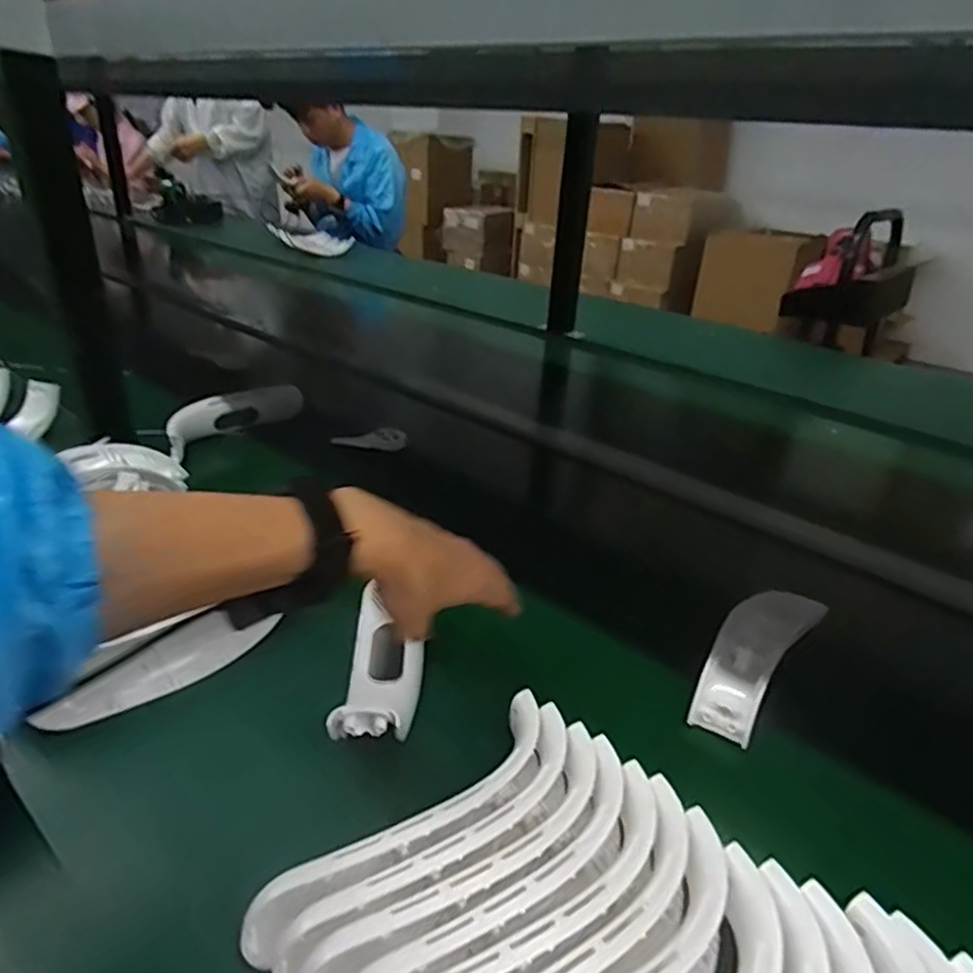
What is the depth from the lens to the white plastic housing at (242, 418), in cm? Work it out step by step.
Edge pixels: (168, 443), (298, 389)
Real size across the view: about 18.2 cm
Size in the image = sqrt((298 - 168)^2 + (443 - 389)^2) = 141 px
Focal length: about 660 px
Distance from the camera = focal length * real size / size in the image = 660 * 18.2 / 141 = 85.2 cm
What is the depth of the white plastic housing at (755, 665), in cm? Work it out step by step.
Edge pixels: (790, 592), (707, 731)
Real size across the view: about 12.7 cm
Size in the image = sqrt((790 - 707)^2 + (731 - 592)^2) = 162 px
Distance from the camera = focal length * real size / size in the image = 660 * 12.7 / 162 = 51.7 cm
